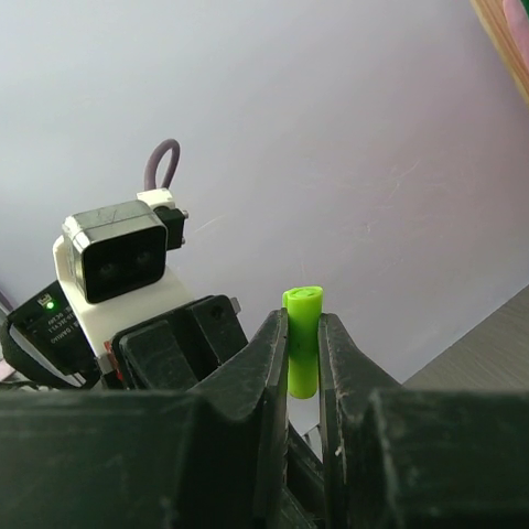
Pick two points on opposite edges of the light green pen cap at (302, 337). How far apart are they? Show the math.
True size ≈ 4.0 cm
Opposite edges: (302, 287), (302, 398)
Size in pixels = 398 − 287 = 111 px
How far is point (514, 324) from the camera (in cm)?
72.6
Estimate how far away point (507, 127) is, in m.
0.799
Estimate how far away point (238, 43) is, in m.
0.714
